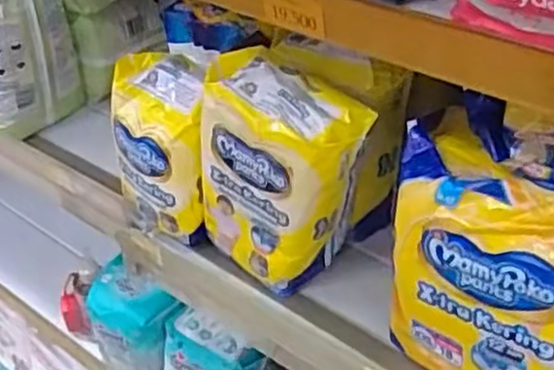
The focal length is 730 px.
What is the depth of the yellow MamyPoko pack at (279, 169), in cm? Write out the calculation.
Endpoints: (272, 47), (272, 291)
Physical size ≈ 23.2 cm
Size in the image = 291 - 47 = 244 px
Depth = focal length * physical size / size in the image = 730 * 23.2 / 244 = 69.4 cm
